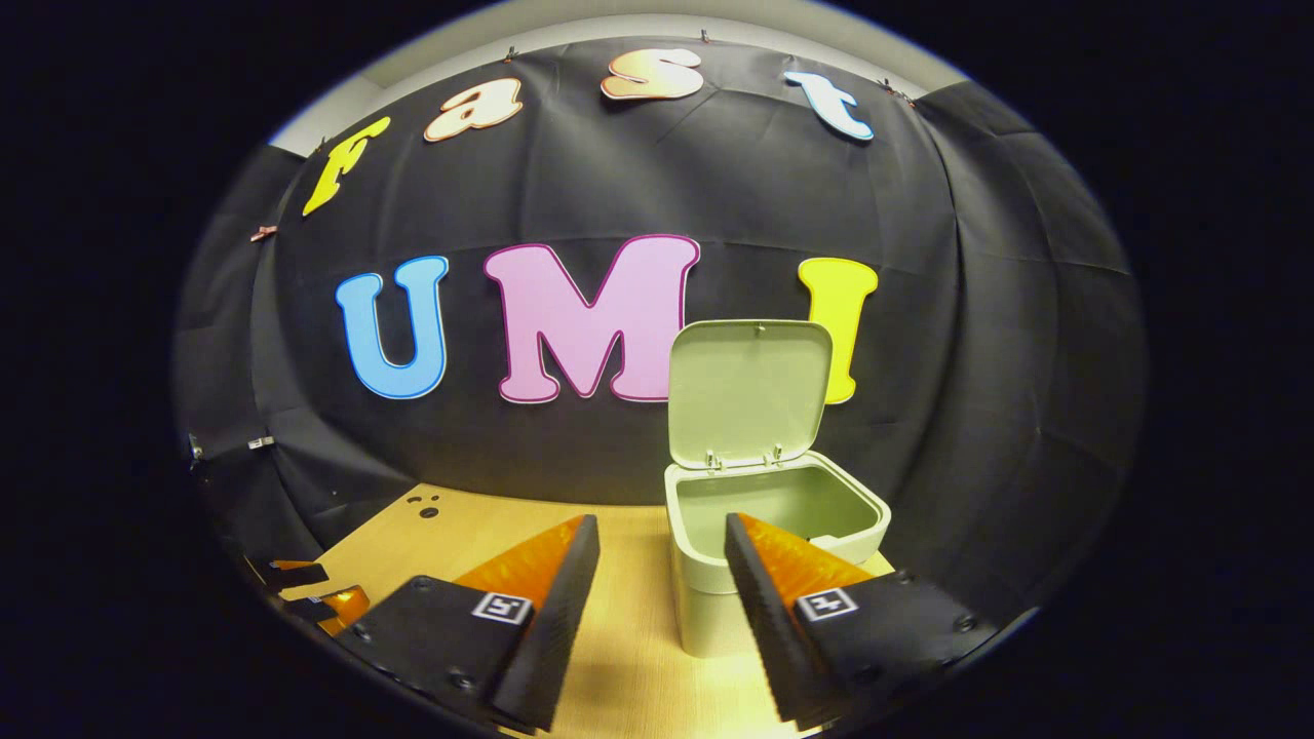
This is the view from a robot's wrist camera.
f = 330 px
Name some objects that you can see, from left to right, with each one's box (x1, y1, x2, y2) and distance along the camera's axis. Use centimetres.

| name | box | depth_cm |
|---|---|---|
| pink letter M | [485, 235, 699, 403] | 50.6 |
| green trash bin | [665, 319, 891, 657] | 36.6 |
| yellow letter I | [798, 258, 878, 404] | 49.2 |

